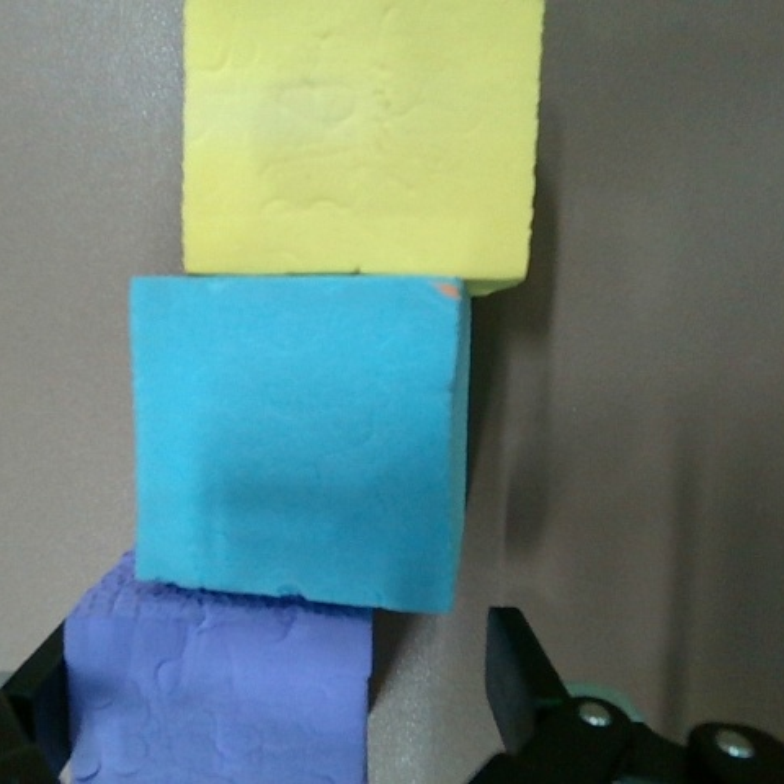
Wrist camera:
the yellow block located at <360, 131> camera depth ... 110 millimeters
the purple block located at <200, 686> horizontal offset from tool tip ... 17 millimeters left
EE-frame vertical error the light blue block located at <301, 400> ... 66 millimeters up
